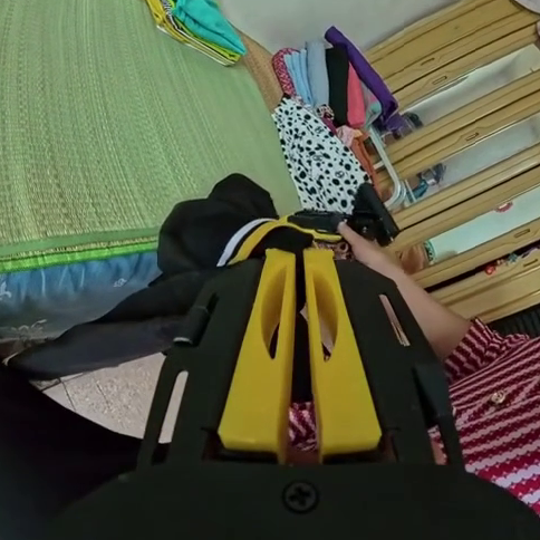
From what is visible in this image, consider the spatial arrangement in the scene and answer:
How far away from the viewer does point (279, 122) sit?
1246 mm

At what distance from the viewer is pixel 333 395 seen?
71mm

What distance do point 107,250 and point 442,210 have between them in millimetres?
1921

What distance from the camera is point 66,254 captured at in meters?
0.420

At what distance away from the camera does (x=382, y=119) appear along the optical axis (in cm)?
169.8

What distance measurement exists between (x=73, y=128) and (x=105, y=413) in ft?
2.946

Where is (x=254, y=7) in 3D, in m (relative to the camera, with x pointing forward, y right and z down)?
(1.246, -0.112, -1.309)

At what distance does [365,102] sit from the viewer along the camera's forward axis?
5.120ft

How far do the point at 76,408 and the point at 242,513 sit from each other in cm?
112.2

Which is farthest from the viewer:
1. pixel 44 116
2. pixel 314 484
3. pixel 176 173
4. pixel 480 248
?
pixel 480 248

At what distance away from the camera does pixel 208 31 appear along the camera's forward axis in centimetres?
83.2

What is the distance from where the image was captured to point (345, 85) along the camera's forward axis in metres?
1.485

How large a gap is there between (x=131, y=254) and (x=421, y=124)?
201.4cm

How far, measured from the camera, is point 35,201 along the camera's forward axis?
390 millimetres

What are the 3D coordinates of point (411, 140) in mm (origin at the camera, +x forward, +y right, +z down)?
(1819, 914, -855)

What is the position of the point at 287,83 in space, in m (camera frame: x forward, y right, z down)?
(1.473, 0.072, -0.976)

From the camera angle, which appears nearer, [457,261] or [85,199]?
[85,199]

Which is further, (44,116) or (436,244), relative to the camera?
(436,244)

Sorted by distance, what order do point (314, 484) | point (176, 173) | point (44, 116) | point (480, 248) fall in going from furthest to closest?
point (480, 248), point (176, 173), point (44, 116), point (314, 484)

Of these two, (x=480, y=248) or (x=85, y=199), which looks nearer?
(x=85, y=199)

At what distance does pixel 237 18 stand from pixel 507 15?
1814 millimetres

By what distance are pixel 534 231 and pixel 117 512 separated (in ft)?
7.031

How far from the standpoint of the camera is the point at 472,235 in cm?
174.5
